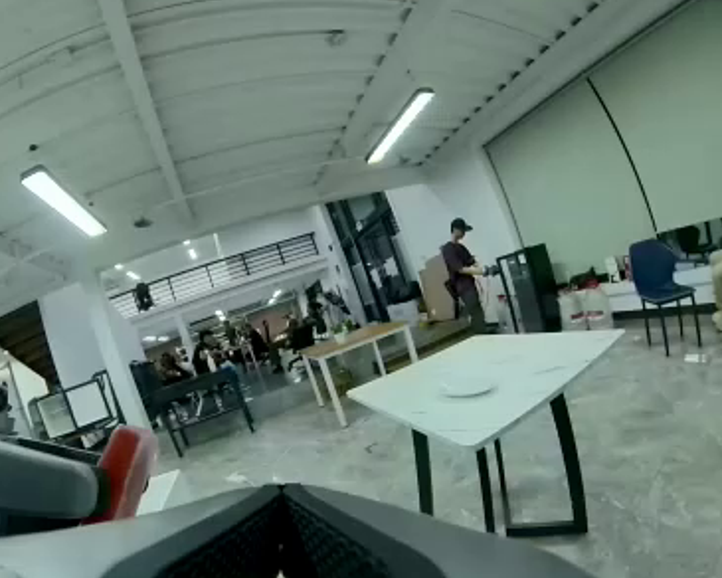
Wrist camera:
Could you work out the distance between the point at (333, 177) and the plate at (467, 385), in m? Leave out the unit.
4.26
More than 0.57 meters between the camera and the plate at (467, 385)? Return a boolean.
True
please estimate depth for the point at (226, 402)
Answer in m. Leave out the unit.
3.52
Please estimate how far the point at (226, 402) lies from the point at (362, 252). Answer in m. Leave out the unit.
3.42
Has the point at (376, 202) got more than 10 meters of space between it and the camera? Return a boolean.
False
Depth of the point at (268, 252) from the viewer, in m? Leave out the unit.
4.96
